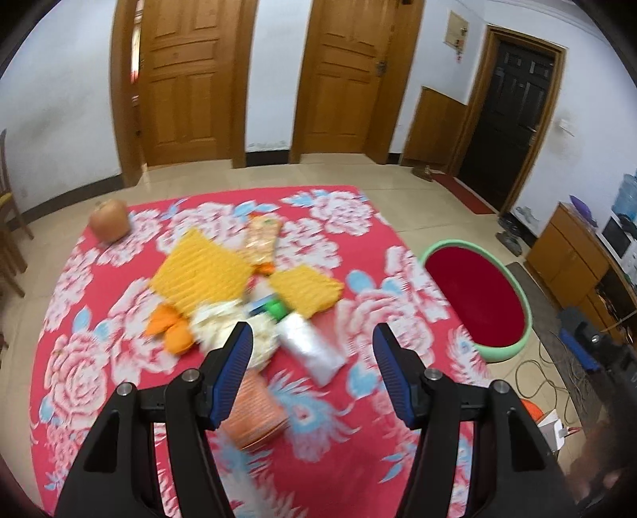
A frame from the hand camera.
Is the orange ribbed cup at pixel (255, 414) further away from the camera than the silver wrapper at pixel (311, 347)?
no
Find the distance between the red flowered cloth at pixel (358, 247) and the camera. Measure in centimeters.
34.7 centimeters or so.
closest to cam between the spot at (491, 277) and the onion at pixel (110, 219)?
It's the onion at pixel (110, 219).
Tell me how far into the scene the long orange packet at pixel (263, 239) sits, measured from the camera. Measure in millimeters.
Estimated at 298 millimeters.
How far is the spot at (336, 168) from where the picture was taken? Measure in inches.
The depth is 75.8 inches.
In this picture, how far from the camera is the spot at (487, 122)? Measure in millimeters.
Approximately 1835 millimeters.
